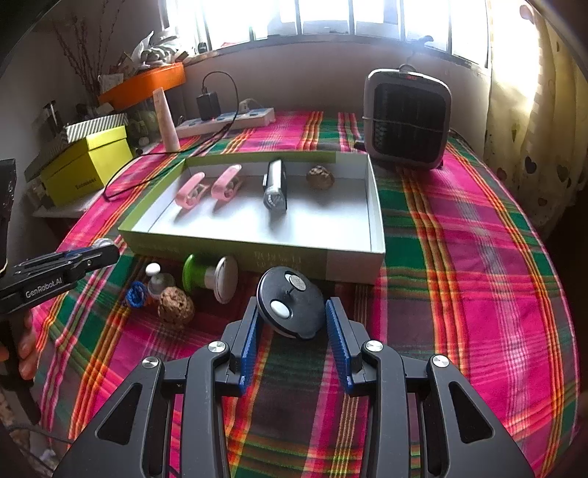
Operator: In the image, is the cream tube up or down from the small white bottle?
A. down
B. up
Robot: B. up
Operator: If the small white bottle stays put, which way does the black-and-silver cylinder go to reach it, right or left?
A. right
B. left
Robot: B. left
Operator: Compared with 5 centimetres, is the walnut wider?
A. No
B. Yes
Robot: A. No
